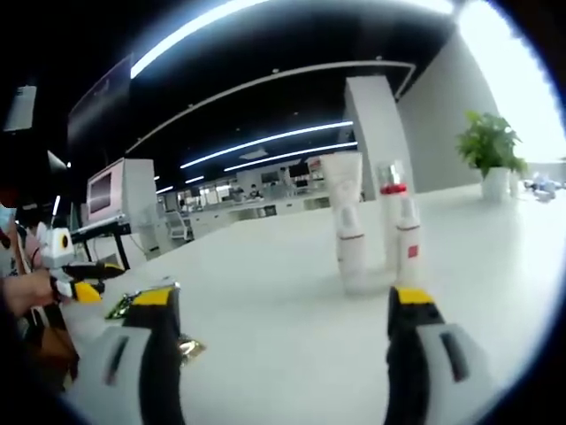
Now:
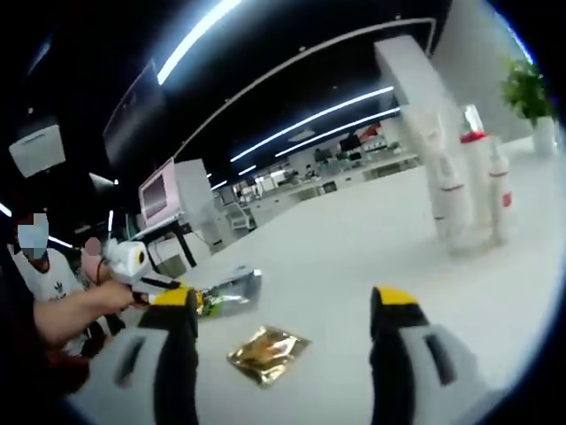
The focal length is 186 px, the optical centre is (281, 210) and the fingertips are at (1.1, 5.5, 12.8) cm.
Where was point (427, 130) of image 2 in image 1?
[342, 181]
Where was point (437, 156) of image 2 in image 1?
[342, 207]
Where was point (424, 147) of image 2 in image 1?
[335, 196]
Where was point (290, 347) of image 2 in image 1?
[190, 349]
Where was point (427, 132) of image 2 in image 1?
[341, 182]
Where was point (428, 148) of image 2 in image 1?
[338, 198]
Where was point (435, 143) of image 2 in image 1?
[346, 194]
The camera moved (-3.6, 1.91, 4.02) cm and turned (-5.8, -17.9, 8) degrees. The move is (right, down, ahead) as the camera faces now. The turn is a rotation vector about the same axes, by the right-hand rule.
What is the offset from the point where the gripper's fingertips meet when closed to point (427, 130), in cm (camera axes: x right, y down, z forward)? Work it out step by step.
Match in image 1: (342, 181)
Lens distortion: too large to triangulate
Estimated depth ~ 15.8 cm
Right of the camera ~ 17.7 cm
Down from the camera ~ -9.6 cm
From the fingertips = (right, down, depth) - fingertips = (17.7, -9.6, 15.8) - (1.1, 5.5, 12.8) = (16.6, -15.1, 3.0) cm
Is that point where the fingertips would close? no
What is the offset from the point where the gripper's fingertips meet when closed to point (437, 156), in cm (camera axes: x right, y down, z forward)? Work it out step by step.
Match in image 1: (342, 207)
Lens distortion: too large to triangulate
Estimated depth ~ 15.7 cm
Right of the camera ~ 18.6 cm
Down from the camera ~ -6.4 cm
From the fingertips = (right, down, depth) - fingertips = (18.6, -6.4, 15.7) - (1.1, 5.5, 12.8) = (17.5, -11.9, 2.9) cm
Is that point where the fingertips would close? no
